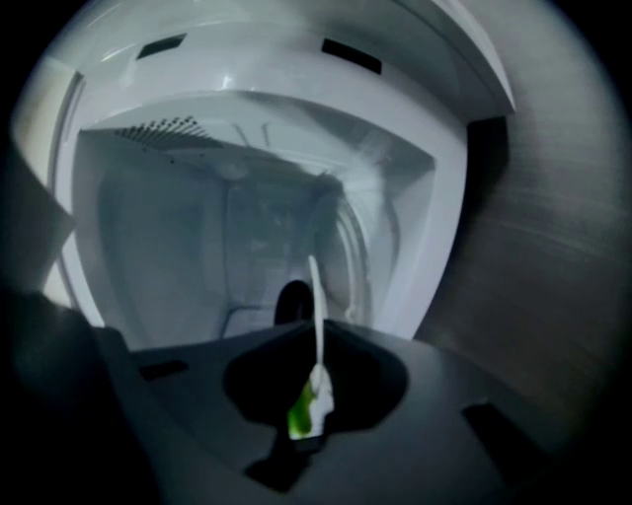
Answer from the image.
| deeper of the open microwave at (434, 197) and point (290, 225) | Point (290, 225). |
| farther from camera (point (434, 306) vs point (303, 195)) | Point (303, 195). |
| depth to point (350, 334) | 8 cm. |
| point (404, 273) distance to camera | 8 cm. |
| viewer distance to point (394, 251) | 8 cm. |
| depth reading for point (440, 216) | 6 cm. |
